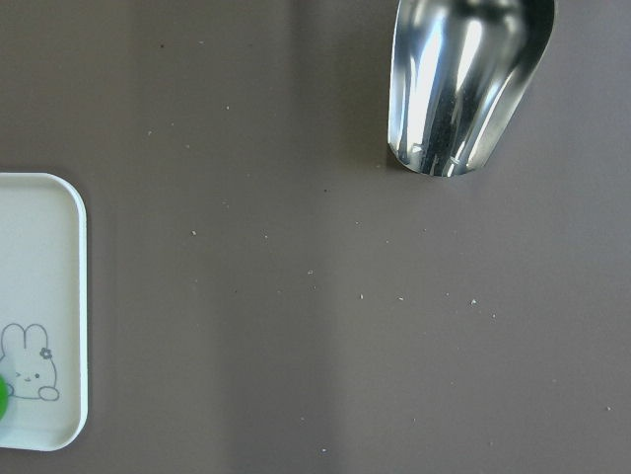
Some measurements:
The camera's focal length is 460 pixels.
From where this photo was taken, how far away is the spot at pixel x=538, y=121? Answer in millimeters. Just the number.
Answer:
321
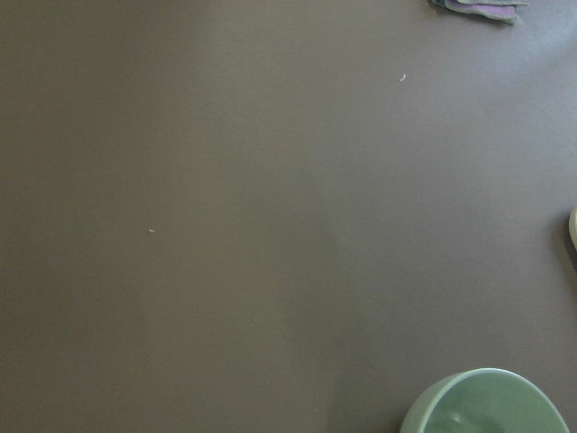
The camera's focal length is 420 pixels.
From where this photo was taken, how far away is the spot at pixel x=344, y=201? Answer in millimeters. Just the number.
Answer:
349
